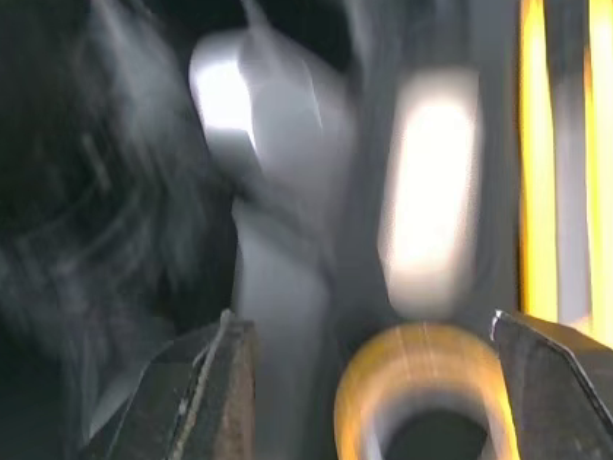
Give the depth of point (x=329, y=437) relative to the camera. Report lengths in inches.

The depth is 6.0 in.

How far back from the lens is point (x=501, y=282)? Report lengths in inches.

I'd estimate 6.1 in.

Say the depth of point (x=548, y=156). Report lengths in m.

Around 0.166 m.

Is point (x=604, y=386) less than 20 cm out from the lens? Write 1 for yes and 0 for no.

1

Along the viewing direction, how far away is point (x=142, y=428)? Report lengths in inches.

2.6 in, roughly.

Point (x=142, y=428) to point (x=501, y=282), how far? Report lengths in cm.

My estimate is 11.6 cm.

